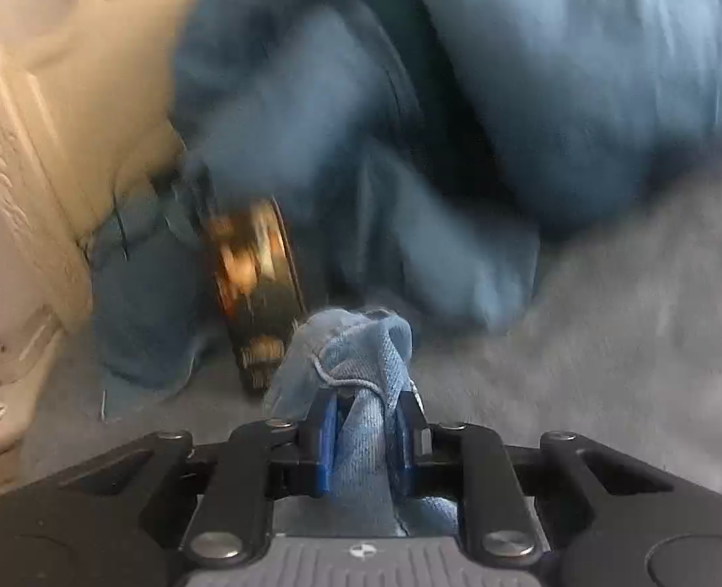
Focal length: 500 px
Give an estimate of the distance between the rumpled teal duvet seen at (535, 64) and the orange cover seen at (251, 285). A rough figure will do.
It comes to 266 mm.
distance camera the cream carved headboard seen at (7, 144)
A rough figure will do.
I'd estimate 606 mm.
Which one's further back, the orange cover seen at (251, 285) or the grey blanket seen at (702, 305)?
The orange cover is the more distant one.
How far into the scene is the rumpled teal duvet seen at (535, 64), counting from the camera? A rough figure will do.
323 mm.
